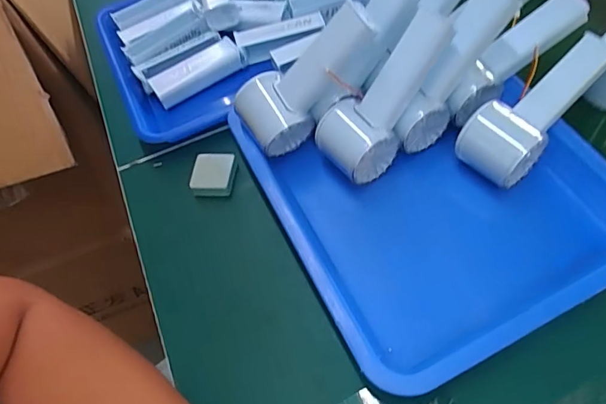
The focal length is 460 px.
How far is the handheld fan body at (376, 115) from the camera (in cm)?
39.2
